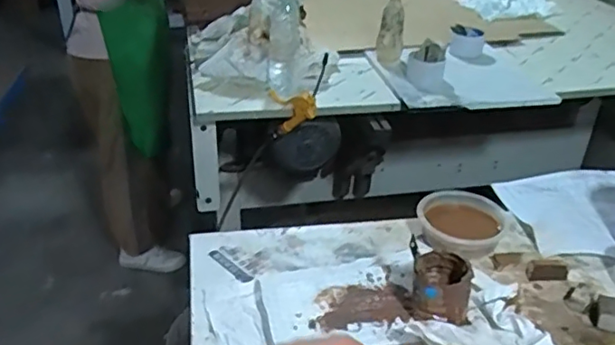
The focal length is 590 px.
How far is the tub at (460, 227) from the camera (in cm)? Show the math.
Opposite edges: (417, 217), (505, 217)
Real size across the line of sight ≈ 13.0 cm
Apparent size = 505 - 417 = 88 px
Distance from the camera = focal length * real size / apparent size = 590 * 13.0 / 88 = 87.2 cm
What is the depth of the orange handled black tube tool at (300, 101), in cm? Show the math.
Opposite edges: (327, 53), (272, 139)
Real size across the line of sight ≈ 20.8 cm
Apparent size = sqrt((327 - 272)^2 + (139 - 53)^2) = 102 px
Distance from the camera = focal length * real size / apparent size = 590 * 20.8 / 102 = 120.3 cm
